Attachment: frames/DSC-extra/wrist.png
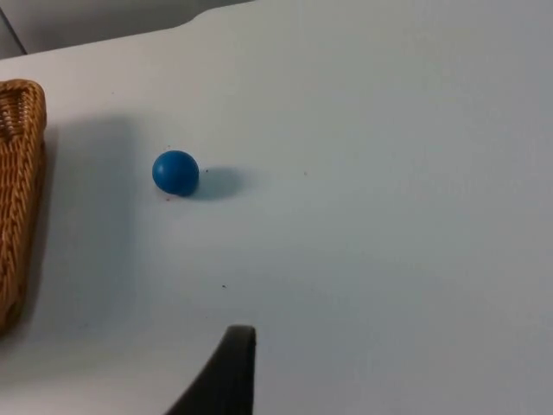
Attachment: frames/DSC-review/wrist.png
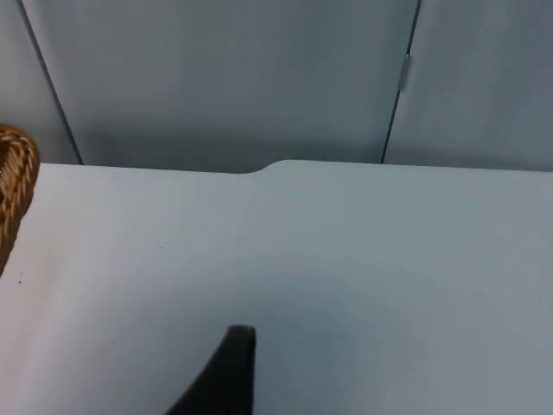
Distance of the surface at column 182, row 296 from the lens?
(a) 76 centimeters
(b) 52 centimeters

b

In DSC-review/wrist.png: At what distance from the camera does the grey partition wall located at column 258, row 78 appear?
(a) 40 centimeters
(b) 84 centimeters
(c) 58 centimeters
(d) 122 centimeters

c

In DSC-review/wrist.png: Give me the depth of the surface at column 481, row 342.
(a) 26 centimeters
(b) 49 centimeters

b

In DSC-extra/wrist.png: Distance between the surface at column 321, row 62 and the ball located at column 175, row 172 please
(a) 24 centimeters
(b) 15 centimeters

a

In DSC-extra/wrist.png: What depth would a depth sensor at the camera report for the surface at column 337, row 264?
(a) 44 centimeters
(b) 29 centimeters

a

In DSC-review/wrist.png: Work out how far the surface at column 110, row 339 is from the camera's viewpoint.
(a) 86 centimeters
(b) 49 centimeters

b

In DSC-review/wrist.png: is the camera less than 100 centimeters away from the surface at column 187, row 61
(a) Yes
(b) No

a

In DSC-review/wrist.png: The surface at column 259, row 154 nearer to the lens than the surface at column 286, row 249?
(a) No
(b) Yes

a

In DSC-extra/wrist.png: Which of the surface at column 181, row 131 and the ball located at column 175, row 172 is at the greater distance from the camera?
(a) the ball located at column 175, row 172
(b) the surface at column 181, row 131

b

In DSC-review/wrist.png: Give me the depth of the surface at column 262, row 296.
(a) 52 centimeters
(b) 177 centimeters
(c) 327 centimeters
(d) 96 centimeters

a

